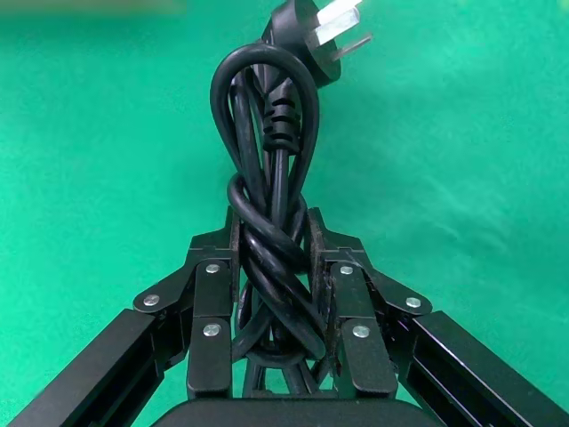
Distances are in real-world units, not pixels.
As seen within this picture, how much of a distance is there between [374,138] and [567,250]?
0.13 metres

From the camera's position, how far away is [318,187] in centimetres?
26.2

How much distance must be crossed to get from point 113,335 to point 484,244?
23.1cm

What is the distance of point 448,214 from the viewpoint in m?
0.25

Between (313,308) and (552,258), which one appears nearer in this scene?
(313,308)

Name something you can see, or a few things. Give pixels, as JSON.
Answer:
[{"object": "data cable", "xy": [269, 177]}]

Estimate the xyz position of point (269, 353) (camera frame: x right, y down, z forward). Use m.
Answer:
(-0.006, 0.051, 0.140)

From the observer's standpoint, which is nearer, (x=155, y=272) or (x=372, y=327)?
(x=372, y=327)

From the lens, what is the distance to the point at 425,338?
10.0 cm

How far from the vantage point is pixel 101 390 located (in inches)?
3.02

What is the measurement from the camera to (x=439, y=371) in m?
0.10

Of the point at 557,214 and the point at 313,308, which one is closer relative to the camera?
the point at 313,308

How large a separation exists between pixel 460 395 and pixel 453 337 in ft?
0.04

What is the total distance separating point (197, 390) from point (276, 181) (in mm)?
82

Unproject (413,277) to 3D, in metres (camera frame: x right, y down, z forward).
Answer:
(0.082, 0.041, 0.254)

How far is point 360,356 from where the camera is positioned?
0.09 m

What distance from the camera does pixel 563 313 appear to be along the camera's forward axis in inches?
9.66

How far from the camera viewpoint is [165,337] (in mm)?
101
